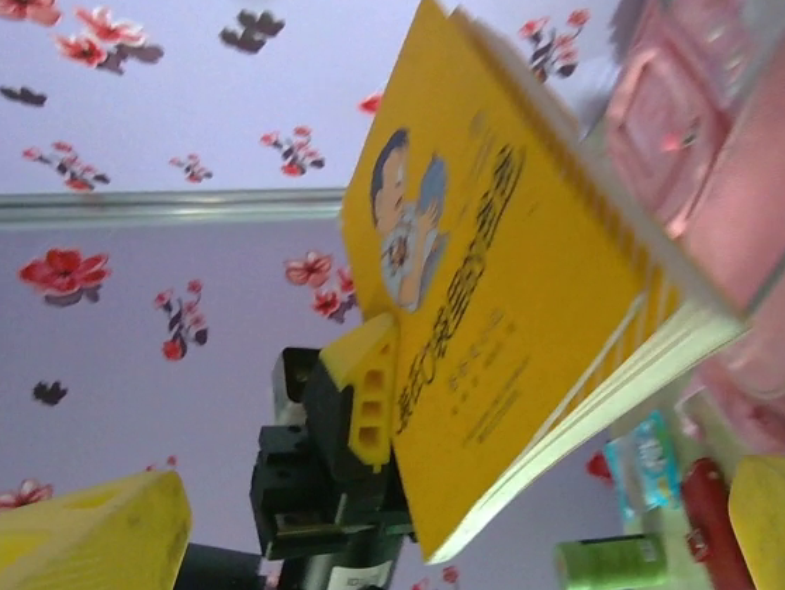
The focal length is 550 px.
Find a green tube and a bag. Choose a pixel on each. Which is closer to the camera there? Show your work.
Green tube: at (612, 563), depth ≈ 55.4 cm
Bag: at (781, 190), depth ≈ 30.5 cm
Comparison: 30.5 < 55.4
Closer: bag
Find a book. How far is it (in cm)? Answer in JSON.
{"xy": [528, 275], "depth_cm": 15.9}
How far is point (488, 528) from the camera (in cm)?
72.0
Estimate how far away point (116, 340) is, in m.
0.742
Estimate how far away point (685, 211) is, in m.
0.406
